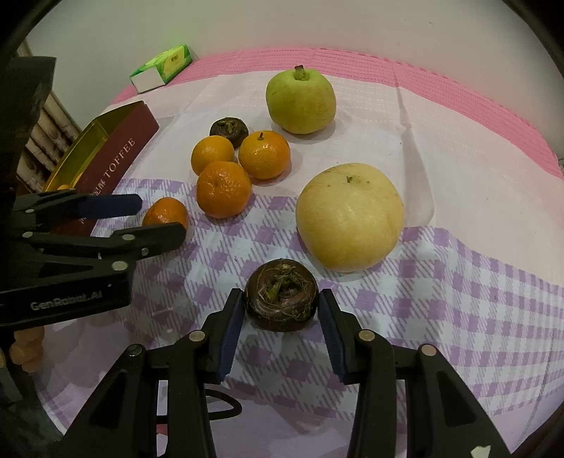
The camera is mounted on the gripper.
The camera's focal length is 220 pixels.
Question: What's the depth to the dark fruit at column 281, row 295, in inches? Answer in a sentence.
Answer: The distance from the camera to the dark fruit at column 281, row 295 is 4.3 in.

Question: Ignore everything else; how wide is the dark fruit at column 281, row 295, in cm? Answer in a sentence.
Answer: The physical width of the dark fruit at column 281, row 295 comes out to 3.8 cm.

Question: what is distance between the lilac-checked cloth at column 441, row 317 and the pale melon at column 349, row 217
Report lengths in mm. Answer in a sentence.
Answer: The distance separating the lilac-checked cloth at column 441, row 317 and the pale melon at column 349, row 217 is roughly 86 mm.

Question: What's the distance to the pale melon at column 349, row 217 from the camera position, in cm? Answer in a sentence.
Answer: The range from the camera to the pale melon at column 349, row 217 is 10.1 cm.

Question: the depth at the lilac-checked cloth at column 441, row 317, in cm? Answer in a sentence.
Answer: The lilac-checked cloth at column 441, row 317 is at a depth of 9.8 cm.

